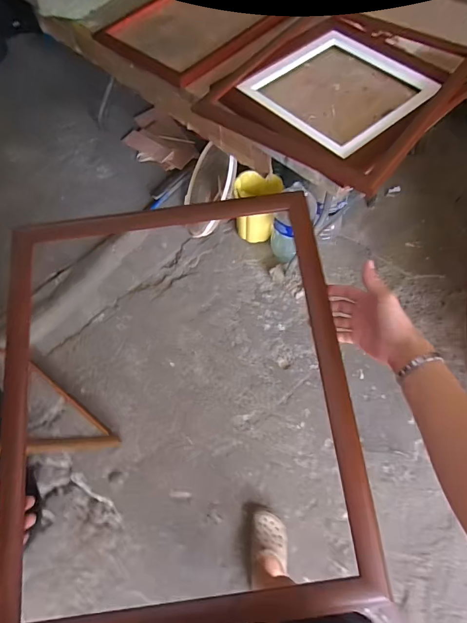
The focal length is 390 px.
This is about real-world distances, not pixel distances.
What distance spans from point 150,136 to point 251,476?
1.821 meters

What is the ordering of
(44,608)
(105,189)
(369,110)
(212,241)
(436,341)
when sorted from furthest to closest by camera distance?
(105,189) > (212,241) > (436,341) > (44,608) > (369,110)

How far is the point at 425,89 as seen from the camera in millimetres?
1053

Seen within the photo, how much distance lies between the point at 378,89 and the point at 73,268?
53.48 inches

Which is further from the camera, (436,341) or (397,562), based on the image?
(436,341)

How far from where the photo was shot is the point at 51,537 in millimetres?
1261

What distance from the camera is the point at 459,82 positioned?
3.408ft

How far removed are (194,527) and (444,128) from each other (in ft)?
7.053

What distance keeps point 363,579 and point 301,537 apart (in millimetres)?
891

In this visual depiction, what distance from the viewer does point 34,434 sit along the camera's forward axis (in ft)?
4.679

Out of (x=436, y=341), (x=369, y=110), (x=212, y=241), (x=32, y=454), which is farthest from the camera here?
(x=212, y=241)

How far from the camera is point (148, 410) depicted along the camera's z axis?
1459 mm

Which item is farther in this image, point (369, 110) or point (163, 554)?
point (163, 554)

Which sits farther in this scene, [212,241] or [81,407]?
[212,241]

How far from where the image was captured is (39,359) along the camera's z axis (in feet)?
5.022

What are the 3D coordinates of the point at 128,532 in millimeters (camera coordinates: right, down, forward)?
(-342, 718, 1281)

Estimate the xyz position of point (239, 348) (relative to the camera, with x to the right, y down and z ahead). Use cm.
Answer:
(2.3, 15.0, 158.0)

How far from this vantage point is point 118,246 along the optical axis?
1798mm

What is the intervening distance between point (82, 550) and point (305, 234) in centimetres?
123.5

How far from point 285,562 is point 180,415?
0.576 meters

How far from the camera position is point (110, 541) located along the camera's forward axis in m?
1.265

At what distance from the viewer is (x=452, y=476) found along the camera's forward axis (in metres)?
0.407

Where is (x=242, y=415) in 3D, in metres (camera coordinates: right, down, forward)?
(0.031, 0.379, 1.439)
